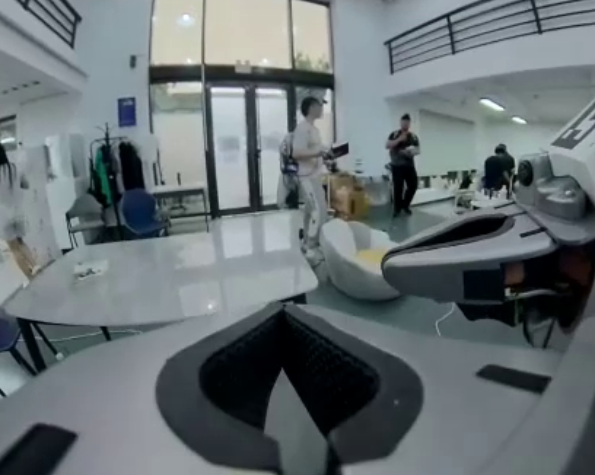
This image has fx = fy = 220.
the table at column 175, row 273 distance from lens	80 centimetres
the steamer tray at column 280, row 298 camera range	not visible
